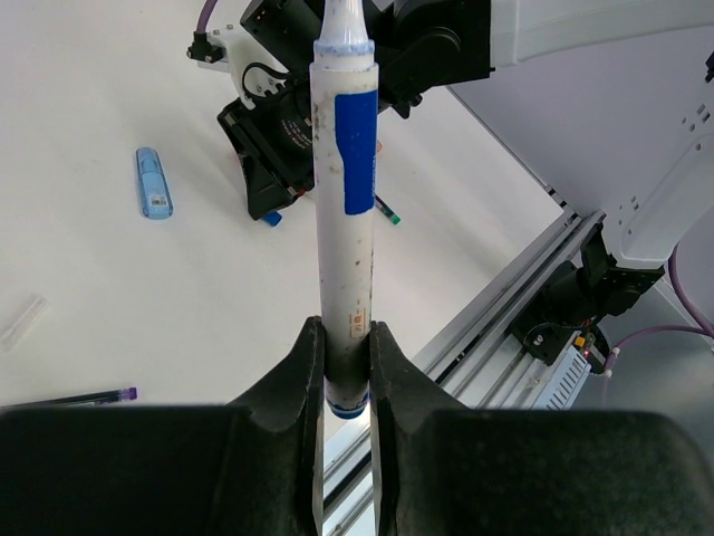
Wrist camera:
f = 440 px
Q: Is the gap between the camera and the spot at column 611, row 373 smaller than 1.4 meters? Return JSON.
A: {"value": true}
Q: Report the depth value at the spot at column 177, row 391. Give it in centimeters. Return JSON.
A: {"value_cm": 35.3}
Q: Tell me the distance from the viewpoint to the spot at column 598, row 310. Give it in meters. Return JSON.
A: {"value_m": 0.528}
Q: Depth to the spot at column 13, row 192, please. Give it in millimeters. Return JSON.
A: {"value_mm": 376}
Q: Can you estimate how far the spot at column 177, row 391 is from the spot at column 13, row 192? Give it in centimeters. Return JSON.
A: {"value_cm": 22.8}
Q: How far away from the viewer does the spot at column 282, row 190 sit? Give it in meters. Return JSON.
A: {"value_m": 0.408}
